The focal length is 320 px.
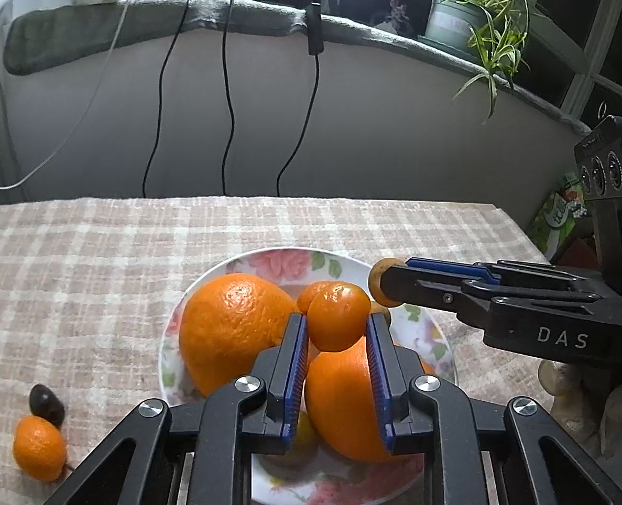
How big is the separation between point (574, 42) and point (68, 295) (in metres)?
2.19

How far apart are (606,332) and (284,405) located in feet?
0.35

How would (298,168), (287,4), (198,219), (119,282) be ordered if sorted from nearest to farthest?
1. (119,282)
2. (198,219)
3. (287,4)
4. (298,168)

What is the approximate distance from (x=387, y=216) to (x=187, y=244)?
0.22 metres

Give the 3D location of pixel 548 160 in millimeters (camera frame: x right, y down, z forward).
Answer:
(552, -214, 581)

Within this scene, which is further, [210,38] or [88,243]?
[210,38]

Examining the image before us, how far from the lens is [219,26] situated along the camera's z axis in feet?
0.99

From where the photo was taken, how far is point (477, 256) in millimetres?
340

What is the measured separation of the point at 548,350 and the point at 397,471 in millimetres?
100

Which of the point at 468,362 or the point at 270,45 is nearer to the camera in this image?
the point at 468,362

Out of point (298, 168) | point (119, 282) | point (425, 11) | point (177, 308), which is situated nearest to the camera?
point (177, 308)

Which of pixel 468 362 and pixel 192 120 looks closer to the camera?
pixel 468 362

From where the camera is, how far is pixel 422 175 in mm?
533

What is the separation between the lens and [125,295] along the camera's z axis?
212 millimetres

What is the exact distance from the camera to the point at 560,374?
11.3 centimetres

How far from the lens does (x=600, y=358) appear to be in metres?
0.07

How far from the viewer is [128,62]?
0.30 meters

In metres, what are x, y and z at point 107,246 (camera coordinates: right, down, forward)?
(-0.176, -0.003, 0.238)

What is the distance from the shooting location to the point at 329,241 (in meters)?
0.31

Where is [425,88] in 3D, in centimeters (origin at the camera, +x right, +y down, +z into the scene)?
(16.9, -24.7, 41.7)

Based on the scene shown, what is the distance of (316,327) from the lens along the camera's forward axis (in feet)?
0.38

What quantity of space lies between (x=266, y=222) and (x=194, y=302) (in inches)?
6.55

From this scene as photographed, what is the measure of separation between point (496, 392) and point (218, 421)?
0.743ft
